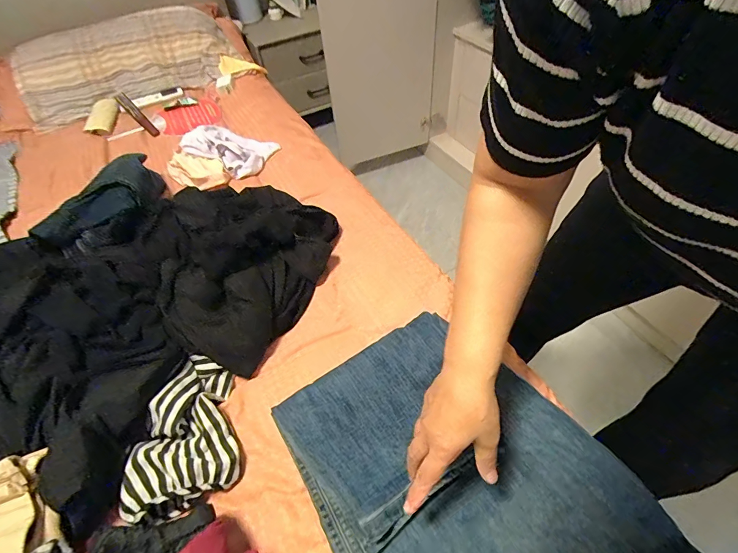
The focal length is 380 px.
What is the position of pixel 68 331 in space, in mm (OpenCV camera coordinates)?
(-454, 83, 574)

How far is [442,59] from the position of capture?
1470 millimetres

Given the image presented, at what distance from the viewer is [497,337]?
36.2cm

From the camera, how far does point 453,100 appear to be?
1504 millimetres

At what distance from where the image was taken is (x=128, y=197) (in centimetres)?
74.8

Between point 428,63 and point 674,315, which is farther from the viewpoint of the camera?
point 428,63

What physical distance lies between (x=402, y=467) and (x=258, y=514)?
190 millimetres

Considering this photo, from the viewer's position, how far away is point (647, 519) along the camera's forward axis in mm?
392

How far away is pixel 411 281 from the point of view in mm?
675

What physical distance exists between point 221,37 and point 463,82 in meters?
0.912

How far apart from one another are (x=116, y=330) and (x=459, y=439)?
53.1 centimetres

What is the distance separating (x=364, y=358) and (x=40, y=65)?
1.763 metres

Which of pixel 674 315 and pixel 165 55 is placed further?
pixel 165 55

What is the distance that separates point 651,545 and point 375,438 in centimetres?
29.9

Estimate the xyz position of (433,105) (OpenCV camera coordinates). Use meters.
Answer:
(0.273, -0.726, 1.606)

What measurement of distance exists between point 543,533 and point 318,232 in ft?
1.865

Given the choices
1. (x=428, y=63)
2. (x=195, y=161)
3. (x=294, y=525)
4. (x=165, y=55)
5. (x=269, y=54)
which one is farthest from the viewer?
(x=269, y=54)

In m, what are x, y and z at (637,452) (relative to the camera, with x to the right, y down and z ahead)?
(0.414, 0.271, 0.582)

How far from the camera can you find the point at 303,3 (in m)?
1.761

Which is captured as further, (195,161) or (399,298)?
(195,161)

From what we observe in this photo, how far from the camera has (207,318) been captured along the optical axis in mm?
586

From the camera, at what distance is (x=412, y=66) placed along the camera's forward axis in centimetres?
142.8

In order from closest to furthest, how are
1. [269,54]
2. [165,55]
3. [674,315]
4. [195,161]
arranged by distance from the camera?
[195,161] < [674,315] < [165,55] < [269,54]
